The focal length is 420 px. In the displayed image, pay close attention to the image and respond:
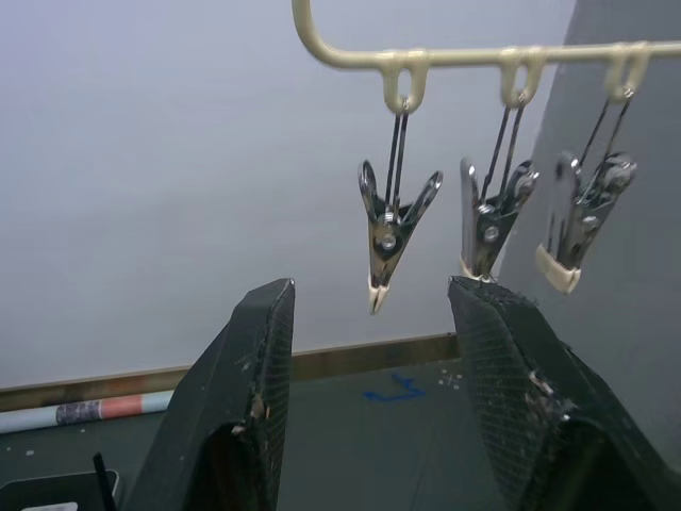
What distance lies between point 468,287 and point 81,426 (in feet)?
3.792

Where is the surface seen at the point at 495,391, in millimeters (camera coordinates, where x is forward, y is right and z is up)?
(76, 29, -26)

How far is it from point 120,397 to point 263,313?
1.113 meters

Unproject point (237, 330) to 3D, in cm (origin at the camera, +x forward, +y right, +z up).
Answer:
(7.4, -1.8, -1.4)

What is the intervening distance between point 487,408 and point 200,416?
53 millimetres

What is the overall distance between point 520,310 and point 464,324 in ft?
0.065

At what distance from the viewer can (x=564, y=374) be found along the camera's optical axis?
0.063 metres

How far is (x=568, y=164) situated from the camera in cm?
16.9

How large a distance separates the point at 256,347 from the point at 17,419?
1.203 m

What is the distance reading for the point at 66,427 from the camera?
3.177ft

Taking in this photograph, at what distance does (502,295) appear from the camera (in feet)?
0.272

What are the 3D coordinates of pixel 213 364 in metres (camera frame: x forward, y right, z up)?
(0.069, -0.021, -0.019)

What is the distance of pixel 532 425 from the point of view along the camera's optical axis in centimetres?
6.2

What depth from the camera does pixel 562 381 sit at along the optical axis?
6.2cm

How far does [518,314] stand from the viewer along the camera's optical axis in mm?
75

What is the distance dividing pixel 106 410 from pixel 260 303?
1102 mm

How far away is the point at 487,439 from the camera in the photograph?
0.263 ft

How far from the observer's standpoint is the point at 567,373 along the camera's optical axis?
2.50 inches
